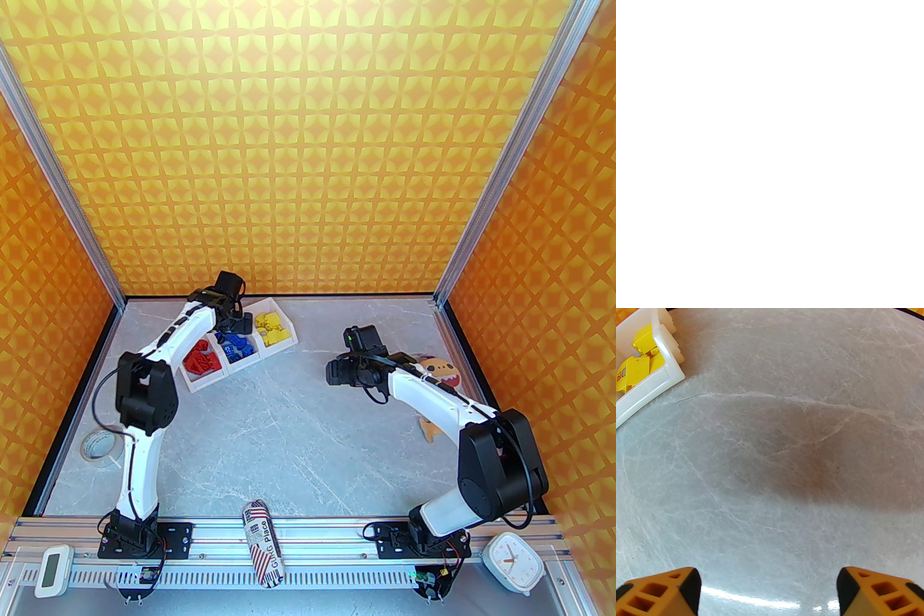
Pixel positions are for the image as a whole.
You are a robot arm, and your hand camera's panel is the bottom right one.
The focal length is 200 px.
Of pixel (x=739, y=547) and pixel (x=672, y=436), the one nearer the lens is pixel (x=739, y=547).
Behind the containers near (x=642, y=395), at a greater camera distance, sits pixel (x=685, y=390), by 3.4 centimetres.
From the viewpoint of this photo, pixel (x=842, y=335) is 21.4 centimetres away.
Measured from the camera, pixel (x=632, y=400) is 18.7 centimetres away.
The distance from the camera to pixel (x=764, y=455) is 19.6 centimetres.
Pixel (x=841, y=441) is at a depth of 19.0 centimetres.
